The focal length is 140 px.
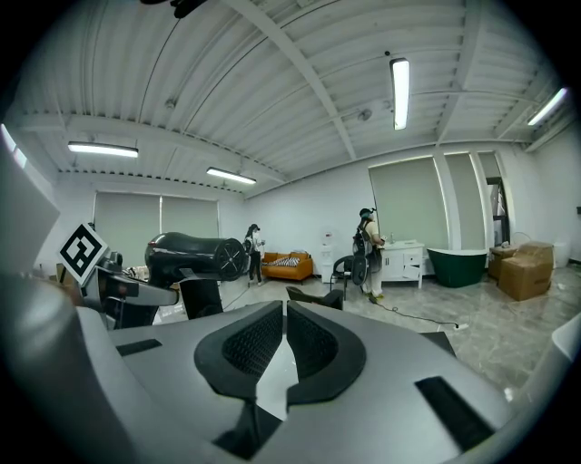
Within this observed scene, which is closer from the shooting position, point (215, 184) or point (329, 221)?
point (329, 221)

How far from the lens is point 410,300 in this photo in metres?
1.51

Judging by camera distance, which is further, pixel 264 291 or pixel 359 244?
pixel 264 291

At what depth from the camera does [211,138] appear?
5.868ft

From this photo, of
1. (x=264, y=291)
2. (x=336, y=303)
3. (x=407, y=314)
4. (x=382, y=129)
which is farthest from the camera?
(x=264, y=291)

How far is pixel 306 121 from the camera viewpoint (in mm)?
1737

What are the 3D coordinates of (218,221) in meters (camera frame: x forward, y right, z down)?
(3.888, -2.133, -0.327)

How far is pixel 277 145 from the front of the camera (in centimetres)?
227.0

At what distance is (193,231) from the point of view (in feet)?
11.01

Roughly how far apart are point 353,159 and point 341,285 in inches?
105.10

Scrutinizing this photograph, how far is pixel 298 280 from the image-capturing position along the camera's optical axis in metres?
3.21

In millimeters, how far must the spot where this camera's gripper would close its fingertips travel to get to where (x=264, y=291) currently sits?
2936

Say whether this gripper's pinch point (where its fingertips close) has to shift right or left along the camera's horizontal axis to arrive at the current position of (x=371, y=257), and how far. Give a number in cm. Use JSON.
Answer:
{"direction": "right", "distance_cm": 125.9}

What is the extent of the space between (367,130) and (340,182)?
1.25 meters

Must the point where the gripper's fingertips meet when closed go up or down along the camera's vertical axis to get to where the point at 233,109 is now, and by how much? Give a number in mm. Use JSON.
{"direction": "up", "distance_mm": 1635}

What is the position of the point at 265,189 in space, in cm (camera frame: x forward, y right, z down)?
(392.8, -69.2, -125.7)

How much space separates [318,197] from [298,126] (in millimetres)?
1693

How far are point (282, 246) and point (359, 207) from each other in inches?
86.51

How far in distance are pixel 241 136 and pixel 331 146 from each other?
1694mm

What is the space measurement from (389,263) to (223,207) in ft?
14.57

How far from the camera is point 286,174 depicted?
3485mm

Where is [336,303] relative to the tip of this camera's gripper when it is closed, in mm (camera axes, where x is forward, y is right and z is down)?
(277, 152, 165)

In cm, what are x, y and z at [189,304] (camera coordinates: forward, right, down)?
(109.4, -98.6, 72.0)

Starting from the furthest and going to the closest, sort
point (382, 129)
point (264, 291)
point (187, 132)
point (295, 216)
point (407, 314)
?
point (295, 216) → point (264, 291) → point (382, 129) → point (187, 132) → point (407, 314)

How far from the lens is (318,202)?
321.4 cm

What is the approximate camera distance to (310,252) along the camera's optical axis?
10.986 ft
